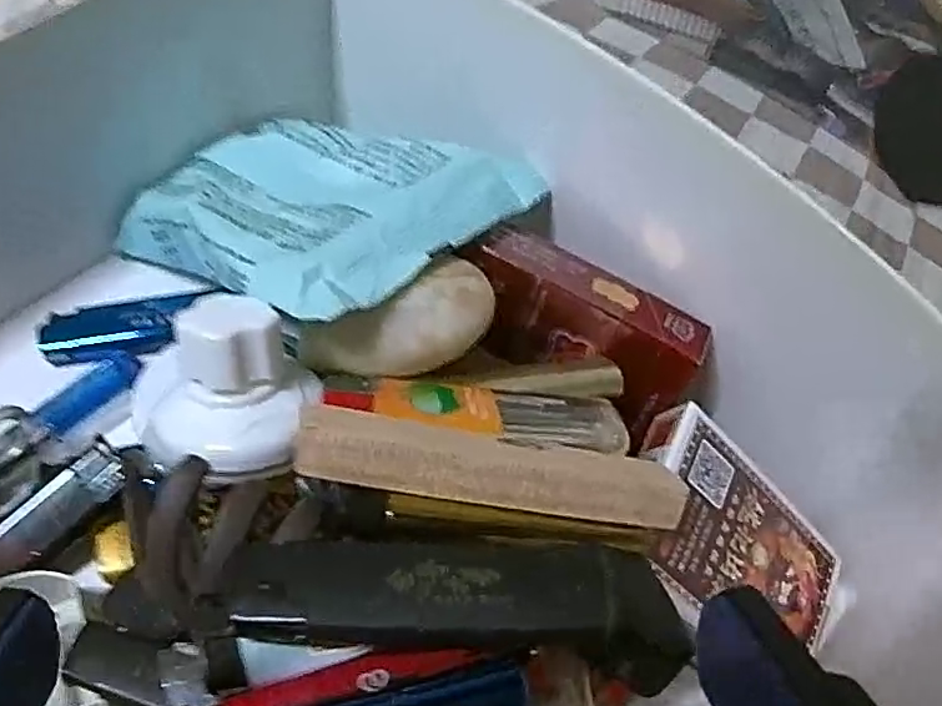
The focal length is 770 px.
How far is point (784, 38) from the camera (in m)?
0.368
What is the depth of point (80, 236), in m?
0.282
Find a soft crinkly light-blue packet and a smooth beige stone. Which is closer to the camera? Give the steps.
Soft crinkly light-blue packet: at (317, 213), depth: about 23.1 cm
Smooth beige stone: at (404, 326), depth: about 20.7 cm
Compare the depths: 20.7 < 23.1
Closer to the camera: smooth beige stone
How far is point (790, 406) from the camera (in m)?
0.215
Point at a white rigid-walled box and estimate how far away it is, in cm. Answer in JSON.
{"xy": [816, 319], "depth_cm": 18.9}
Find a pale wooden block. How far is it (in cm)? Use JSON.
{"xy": [492, 477], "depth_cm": 17.4}
